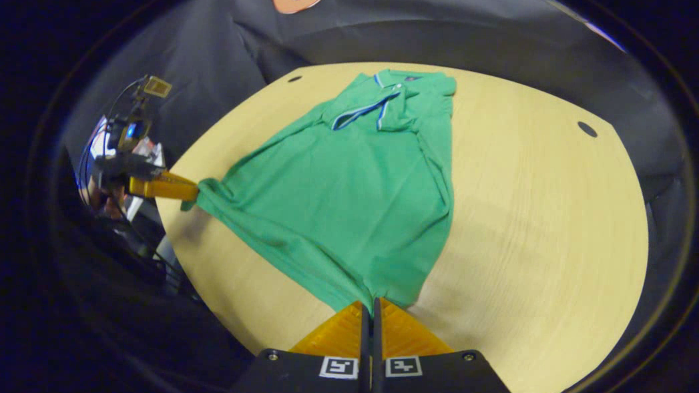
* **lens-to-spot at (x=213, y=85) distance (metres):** 0.66
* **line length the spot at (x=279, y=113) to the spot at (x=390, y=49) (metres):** 0.41
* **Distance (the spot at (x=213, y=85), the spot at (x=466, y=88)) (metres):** 0.94
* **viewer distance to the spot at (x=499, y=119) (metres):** 0.27
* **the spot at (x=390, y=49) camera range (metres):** 0.50
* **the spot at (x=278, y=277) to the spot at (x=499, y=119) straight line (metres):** 0.42
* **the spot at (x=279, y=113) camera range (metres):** 0.47
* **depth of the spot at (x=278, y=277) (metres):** 0.21
